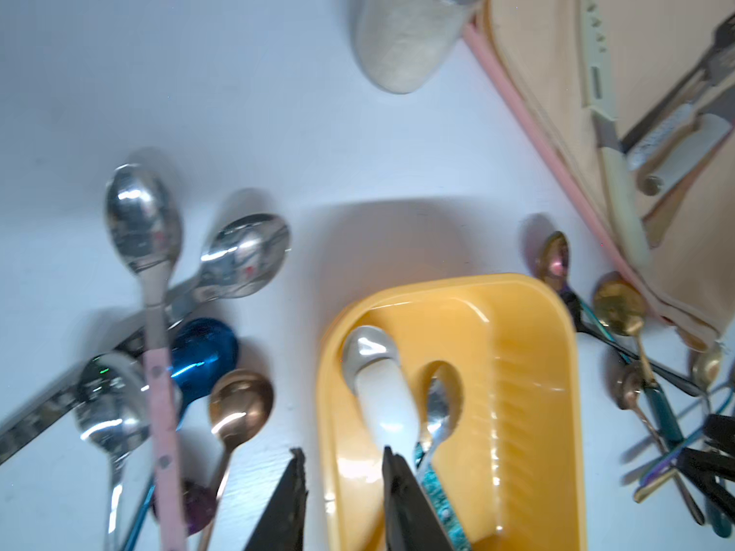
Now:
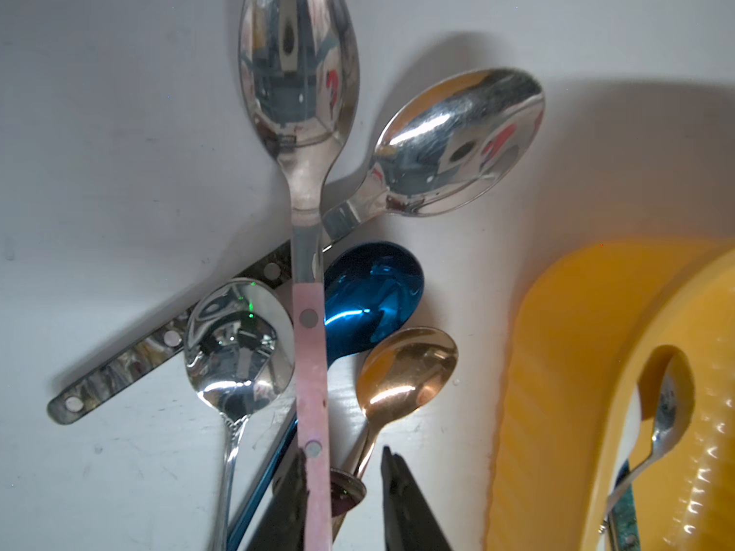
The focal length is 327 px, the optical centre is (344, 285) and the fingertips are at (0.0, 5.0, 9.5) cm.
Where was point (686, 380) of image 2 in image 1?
[451, 382]
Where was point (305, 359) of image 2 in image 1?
[154, 400]
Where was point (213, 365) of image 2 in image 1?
[91, 412]
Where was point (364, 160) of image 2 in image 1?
[198, 268]
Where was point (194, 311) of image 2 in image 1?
[79, 377]
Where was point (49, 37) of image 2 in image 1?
out of view
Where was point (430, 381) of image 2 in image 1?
[252, 407]
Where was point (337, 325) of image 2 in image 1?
[182, 377]
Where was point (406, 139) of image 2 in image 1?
[215, 255]
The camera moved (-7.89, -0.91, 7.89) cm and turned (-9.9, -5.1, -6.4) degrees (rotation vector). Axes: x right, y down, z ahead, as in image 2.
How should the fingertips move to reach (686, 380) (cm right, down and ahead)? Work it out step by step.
In image 1: (451, 382)
Lens distortion: small
Corrected for the turn = (451, 382) rotated by (9.9, 5.1, 6.4) degrees = (471, 338)
Shift in x = 471 - 686 = -215 px
Pixels from centre = 471 - 344 = 127 px
Depth = (focal length * move right - pixels from centre * move ahead) / shift = (327 * (-7.89) - 127 * 7.89) / (-215) = (-2580.03 - 1002.03) / (-215) = -3582.06 / (-215) = 16.7 cm
Right of the camera ≈ 17.6 cm
Down from the camera ≈ 4.6 cm
From the fingertips = (right, down, depth) - fingertips = (17.6, 4.6, 16.7) - (0.0, 5.0, 9.5) = (17.6, -0.4, 7.2) cm
Between the fingers? no
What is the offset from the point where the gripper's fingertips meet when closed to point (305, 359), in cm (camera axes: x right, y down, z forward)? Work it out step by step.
In image 1: (154, 400)
Lens distortion: small
Corrected for the turn = (154, 400) rotated by (9.9, 5.1, 6.4) degrees = (190, 318)
Shift in x = 190 - 305 = -115 px
Pixels from centre = 190 - 344 = -154 px
Depth = (focal length * move right - pixels from centre * move ahead) / shift = (327 * (-7.89) - (-154) * 7.89) / (-115) = (-2580.03 - (-1215.06)) / (-115) = -1364.97 / (-115) = 11.9 cm
Right of the camera ≈ -1.4 cm
Down from the camera ≈ 2.5 cm
From the fingertips = (right, down, depth) - fingertips = (-1.4, 2.5, 11.9) - (0.0, 5.0, 9.5) = (-1.4, -2.5, 2.4) cm
Between the fingers? no
